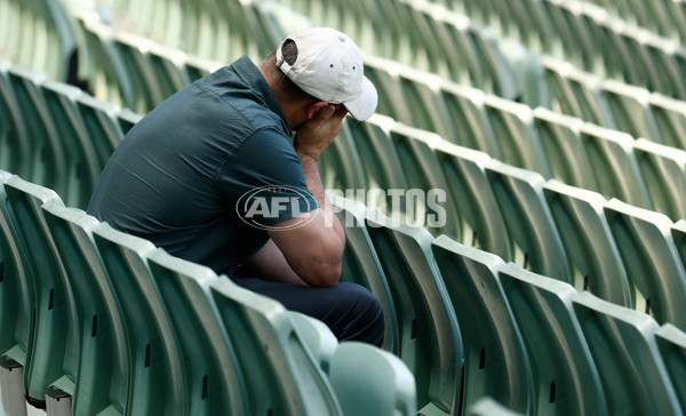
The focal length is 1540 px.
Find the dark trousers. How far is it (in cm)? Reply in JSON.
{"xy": [328, 306], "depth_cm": 364.0}
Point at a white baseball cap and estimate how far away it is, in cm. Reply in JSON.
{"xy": [330, 70], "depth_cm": 365.4}
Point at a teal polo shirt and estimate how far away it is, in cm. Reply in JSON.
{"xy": [207, 170], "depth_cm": 356.5}
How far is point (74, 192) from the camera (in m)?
4.412
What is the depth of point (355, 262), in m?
3.825
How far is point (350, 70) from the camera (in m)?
3.693
